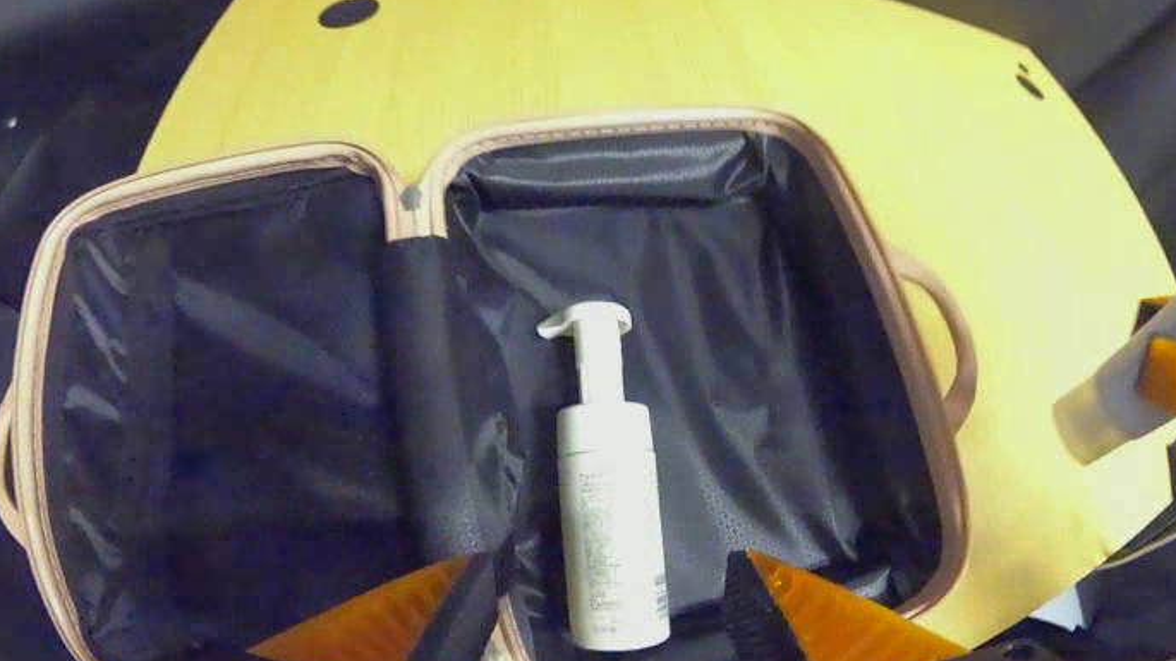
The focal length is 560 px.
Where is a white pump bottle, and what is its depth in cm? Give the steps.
Location: (612, 497)
Edge pixels: (559, 481), (658, 471)
Apparent size = sqrt((658 - 559)^2 + (481 - 471)^2) = 100 px
Physical size ≈ 4.5 cm
Distance = focal length * physical size / apparent size = 560 * 4.5 / 100 = 25.2 cm
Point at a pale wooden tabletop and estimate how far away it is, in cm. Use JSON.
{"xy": [617, 42], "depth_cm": 41.6}
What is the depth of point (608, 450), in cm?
24.5
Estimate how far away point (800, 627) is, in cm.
9.6
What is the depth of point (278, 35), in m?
0.371
